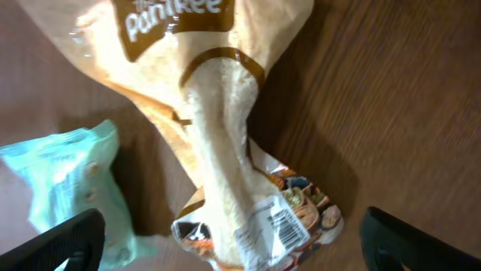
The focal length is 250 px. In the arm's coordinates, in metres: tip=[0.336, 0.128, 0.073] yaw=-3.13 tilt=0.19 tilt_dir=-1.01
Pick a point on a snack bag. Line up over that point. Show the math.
Snack bag: pixel (184, 53)
Where the gripper would land: (248, 169)
Error right in the picture ≈ -0.030 m
Error up in the picture ≈ 0.063 m
Picture right, in the arm's axes = (cos(yaw), sin(yaw)) = (cos(-3.13), sin(-3.13)) = (-1.000, -0.012)
Picture up, in the arm's axes = (-sin(yaw), cos(yaw)) = (0.012, -1.000)
Move = error right × picture right + error up × picture up = -0.030 × (-1.000, -0.012) + 0.063 × (0.012, -1.000) = (0.031, -0.063) m
Target = tip + move = (0.336, 0.128) + (0.031, -0.063) = (0.367, 0.065) m
Distance to move = √(0.031² + (-0.063)²) = 0.070 m
Already lined up (within 0.02 m)? 0.070 ≥ 0.02, so no
